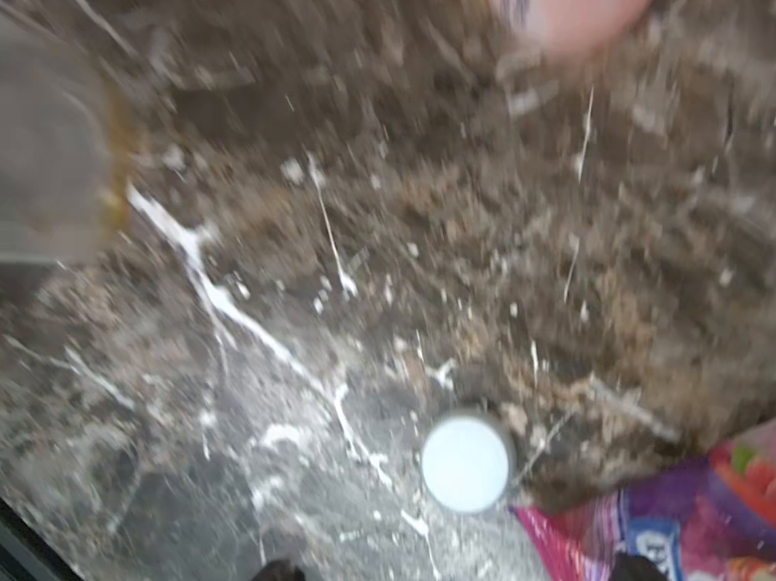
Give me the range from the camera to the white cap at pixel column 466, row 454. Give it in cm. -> 20.4 centimeters
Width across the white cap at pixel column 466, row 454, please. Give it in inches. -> 1.5 inches
